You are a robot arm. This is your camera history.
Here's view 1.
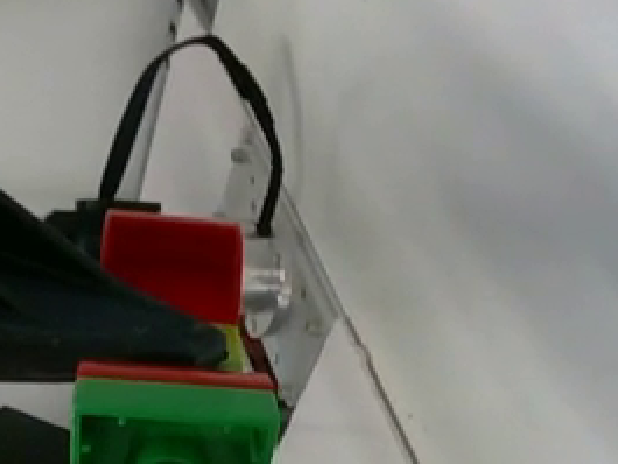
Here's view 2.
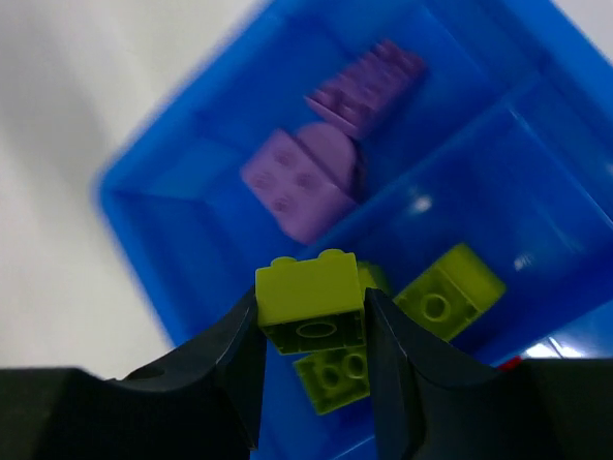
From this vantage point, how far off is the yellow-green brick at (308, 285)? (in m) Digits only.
0.120
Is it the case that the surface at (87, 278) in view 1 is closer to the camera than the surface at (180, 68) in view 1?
yes
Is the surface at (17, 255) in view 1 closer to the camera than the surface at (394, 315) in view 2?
no
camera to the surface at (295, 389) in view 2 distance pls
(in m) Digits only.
0.218
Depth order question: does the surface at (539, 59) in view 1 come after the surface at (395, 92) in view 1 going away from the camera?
no
